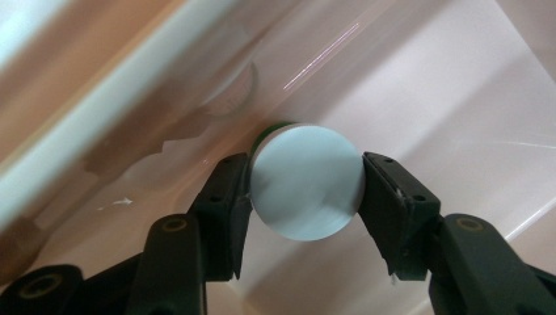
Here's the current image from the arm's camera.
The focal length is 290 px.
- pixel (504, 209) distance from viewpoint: 16.1 centimeters
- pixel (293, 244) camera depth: 16.1 centimeters
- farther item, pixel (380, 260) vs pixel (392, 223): pixel (380, 260)
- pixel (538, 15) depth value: 14.0 centimeters
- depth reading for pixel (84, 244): 15.0 centimeters
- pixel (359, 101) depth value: 15.0 centimeters
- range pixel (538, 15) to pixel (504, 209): 10.2 centimeters
